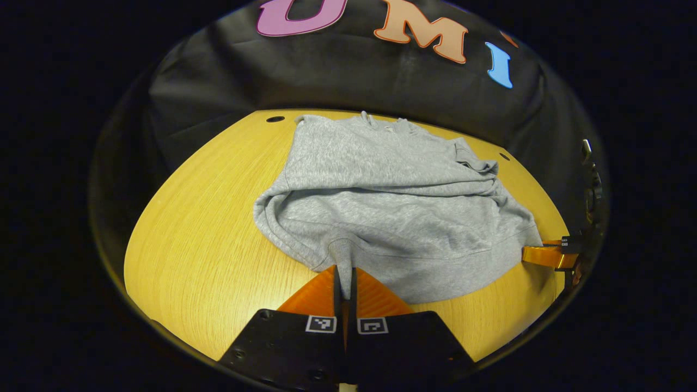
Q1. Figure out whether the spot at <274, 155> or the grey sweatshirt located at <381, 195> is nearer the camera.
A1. the grey sweatshirt located at <381, 195>

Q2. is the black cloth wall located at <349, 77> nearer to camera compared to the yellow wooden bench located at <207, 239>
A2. nope

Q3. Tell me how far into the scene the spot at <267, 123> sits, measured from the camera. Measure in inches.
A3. 15.1 inches

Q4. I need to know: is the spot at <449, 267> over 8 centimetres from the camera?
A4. yep

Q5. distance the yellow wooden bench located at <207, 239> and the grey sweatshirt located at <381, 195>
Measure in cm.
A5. 21.4 centimetres

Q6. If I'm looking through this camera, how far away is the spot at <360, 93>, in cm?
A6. 43.0 centimetres

